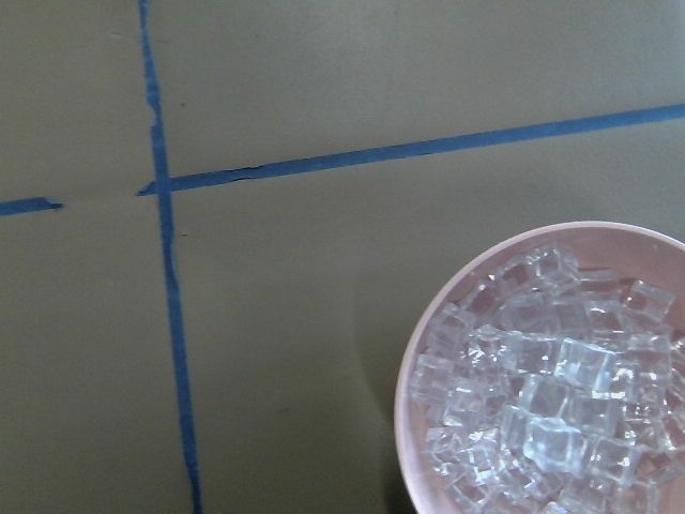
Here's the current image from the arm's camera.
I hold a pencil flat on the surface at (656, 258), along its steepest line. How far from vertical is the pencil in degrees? 11
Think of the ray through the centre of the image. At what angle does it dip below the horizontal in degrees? 87
